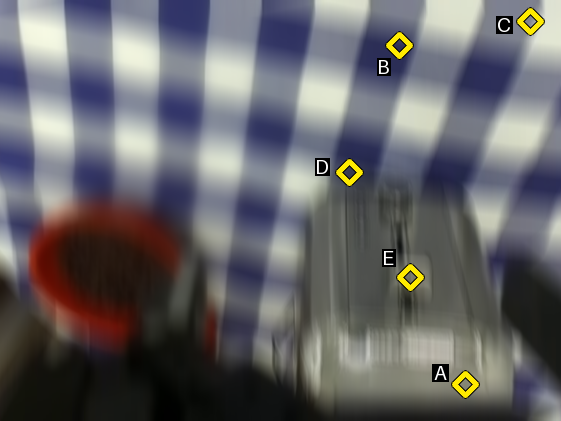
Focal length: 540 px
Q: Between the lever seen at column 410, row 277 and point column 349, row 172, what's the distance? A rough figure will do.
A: Around 15 centimetres.
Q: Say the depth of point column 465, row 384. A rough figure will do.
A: Around 36 centimetres.
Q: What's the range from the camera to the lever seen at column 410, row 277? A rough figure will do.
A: Around 37 centimetres.
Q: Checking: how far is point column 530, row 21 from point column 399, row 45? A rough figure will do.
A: Around 9 centimetres.
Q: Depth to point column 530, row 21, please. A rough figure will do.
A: Around 41 centimetres.
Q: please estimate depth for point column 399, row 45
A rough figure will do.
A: Around 43 centimetres.
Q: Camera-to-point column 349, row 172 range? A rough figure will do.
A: Around 49 centimetres.
